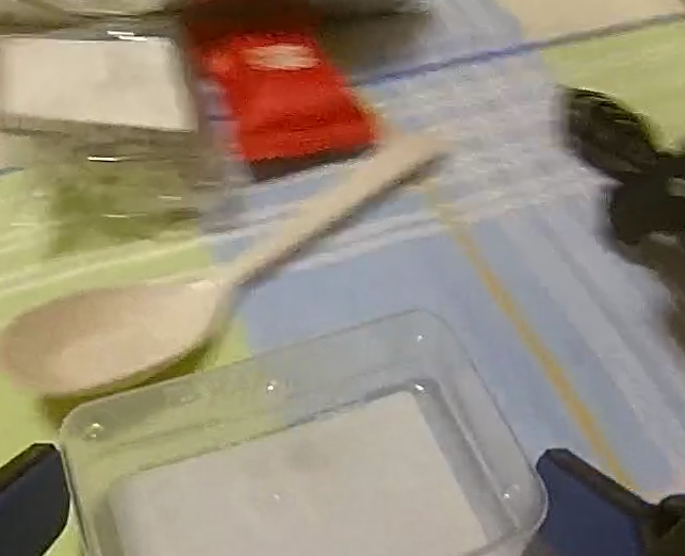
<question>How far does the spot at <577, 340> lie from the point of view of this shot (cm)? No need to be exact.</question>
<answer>approximately 21 cm</answer>
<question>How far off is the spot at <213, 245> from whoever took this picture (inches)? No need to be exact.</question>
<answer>approximately 9 in</answer>
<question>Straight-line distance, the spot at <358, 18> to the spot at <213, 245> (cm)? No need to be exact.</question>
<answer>approximately 13 cm</answer>
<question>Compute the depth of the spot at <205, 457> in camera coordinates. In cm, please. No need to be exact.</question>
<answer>approximately 18 cm</answer>
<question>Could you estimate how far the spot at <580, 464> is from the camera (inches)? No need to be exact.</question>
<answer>approximately 5 in</answer>
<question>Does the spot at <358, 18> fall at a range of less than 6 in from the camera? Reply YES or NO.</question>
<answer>NO</answer>
